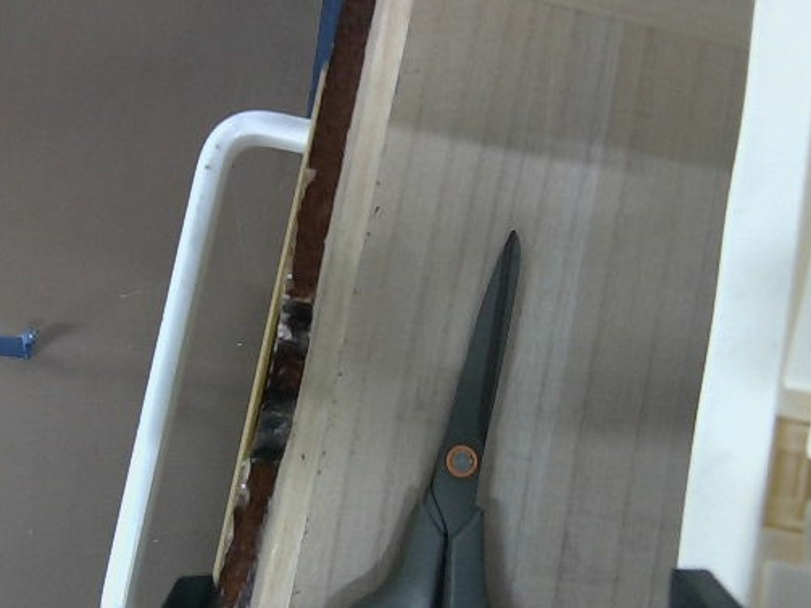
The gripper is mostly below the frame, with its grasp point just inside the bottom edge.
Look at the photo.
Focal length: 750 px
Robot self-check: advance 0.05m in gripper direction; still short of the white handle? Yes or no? Yes
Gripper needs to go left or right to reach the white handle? left
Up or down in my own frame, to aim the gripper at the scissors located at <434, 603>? down
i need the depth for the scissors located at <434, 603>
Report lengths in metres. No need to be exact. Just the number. 0.26
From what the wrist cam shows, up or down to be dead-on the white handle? up
